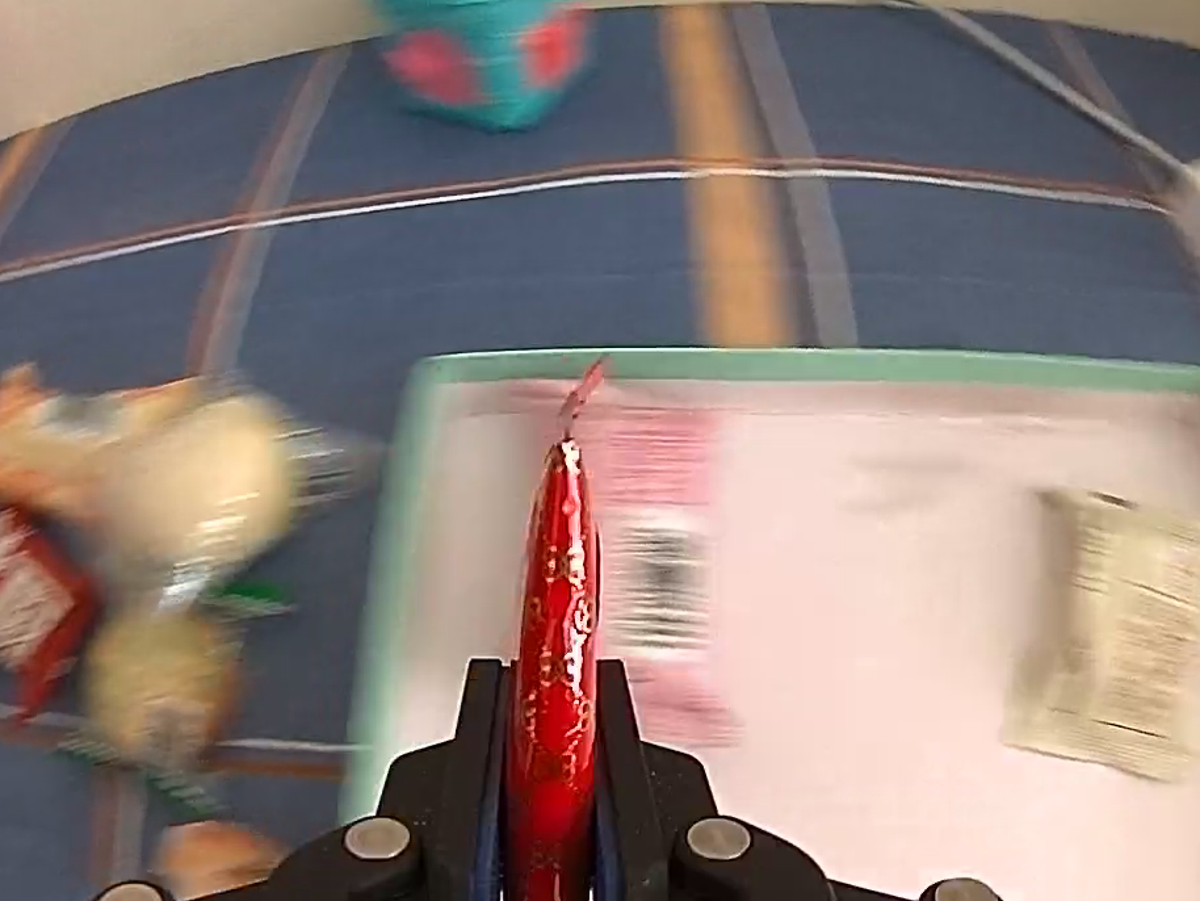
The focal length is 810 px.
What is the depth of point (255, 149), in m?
0.370
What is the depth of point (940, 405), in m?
0.245
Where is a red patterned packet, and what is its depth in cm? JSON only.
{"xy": [559, 602], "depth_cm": 10.0}
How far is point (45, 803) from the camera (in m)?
0.224
